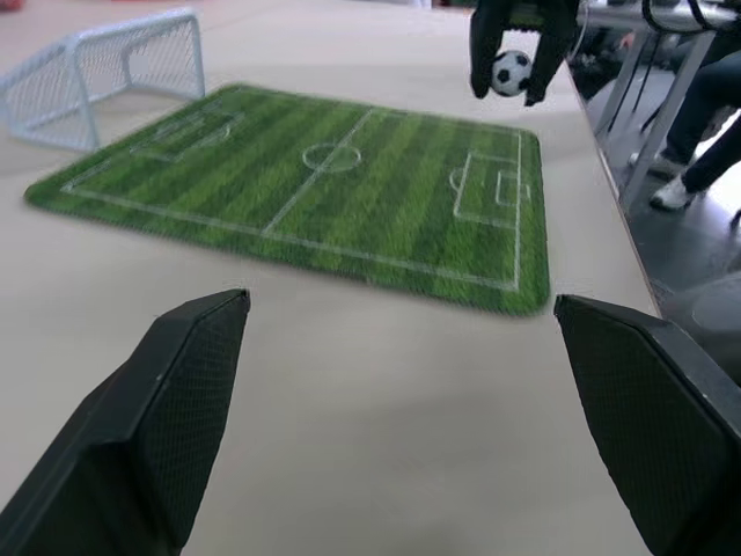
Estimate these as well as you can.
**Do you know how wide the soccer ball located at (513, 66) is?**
Somewhere near 1.8 centimeters.

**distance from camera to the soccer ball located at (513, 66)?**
About 23.6 centimeters.

